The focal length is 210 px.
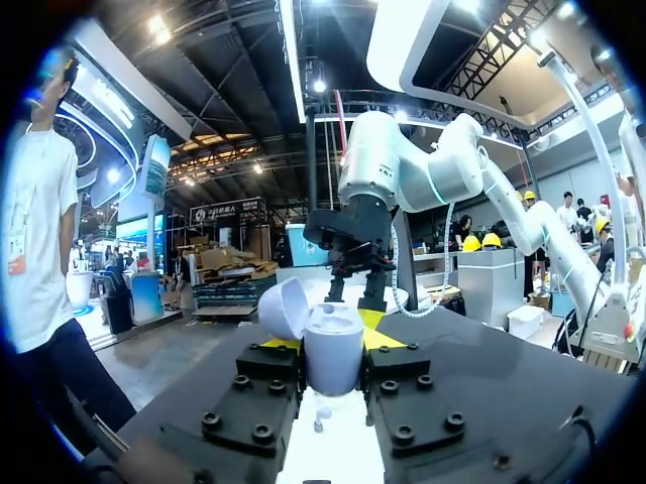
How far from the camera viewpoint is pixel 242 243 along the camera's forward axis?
507.0 cm

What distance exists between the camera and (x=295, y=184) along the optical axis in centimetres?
607.9

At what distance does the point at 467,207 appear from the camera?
5.227 metres

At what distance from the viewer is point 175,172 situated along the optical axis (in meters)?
4.924

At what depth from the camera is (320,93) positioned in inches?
102.18

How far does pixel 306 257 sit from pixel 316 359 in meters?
1.414

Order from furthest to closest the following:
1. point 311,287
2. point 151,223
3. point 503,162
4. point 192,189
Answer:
point 192,189 → point 503,162 → point 151,223 → point 311,287

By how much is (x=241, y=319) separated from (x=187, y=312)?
115.2cm

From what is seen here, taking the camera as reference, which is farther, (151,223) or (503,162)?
(503,162)

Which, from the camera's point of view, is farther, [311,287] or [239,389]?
[311,287]

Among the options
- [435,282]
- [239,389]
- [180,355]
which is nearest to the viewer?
[239,389]

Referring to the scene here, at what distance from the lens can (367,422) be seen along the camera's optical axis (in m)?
0.178

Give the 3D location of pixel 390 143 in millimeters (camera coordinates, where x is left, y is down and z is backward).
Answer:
(-94, -169, -310)

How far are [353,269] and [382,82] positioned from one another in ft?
9.726

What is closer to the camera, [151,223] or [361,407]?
[361,407]

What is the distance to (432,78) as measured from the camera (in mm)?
2552

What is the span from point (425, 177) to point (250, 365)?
33.3 cm

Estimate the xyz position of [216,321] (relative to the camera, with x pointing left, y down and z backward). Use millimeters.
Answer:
(1707, 1094, -2655)

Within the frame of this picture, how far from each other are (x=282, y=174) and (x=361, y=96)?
12.222ft

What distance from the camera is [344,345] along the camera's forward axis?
78mm

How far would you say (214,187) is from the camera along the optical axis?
5793 millimetres

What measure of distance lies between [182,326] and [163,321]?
0.324 m

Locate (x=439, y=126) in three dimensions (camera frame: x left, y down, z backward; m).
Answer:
(-1.959, -2.207, -3.085)
